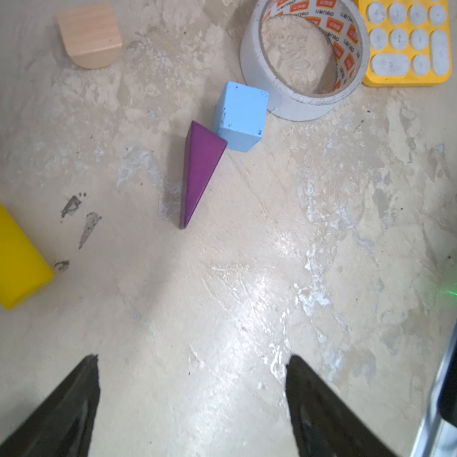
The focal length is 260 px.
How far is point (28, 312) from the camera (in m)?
0.163
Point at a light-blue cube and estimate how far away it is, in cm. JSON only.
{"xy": [240, 118], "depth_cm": 15.9}
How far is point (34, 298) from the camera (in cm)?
16.4
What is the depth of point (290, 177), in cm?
19.3
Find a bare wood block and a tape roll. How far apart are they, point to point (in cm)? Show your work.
Bare wood block: pixel (88, 24), depth ~ 16.3 cm
Tape roll: pixel (334, 15), depth ~ 19.0 cm
Offset across the image ~ 17.4 cm
Depth offset = 19.0 - 16.3 = 2.7 cm
Distance = sqrt(offset across the image**2 + depth offset**2) = sqrt(17.4**2 + 2.7**2) = 17.6 cm
